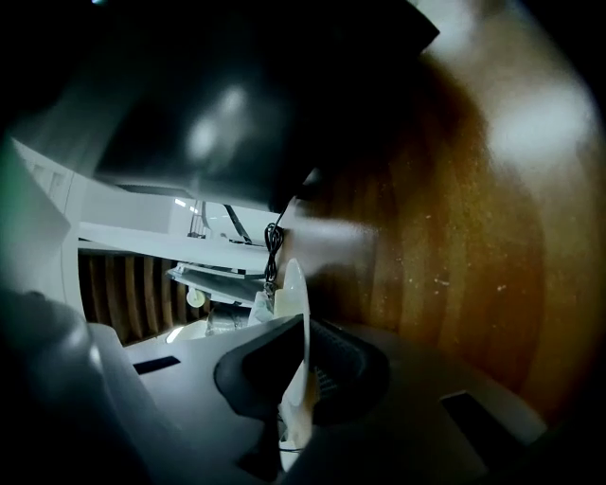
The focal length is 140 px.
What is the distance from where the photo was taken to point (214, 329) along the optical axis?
207.3 centimetres

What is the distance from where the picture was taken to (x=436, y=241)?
80mm

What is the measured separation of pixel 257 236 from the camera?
169.2 cm
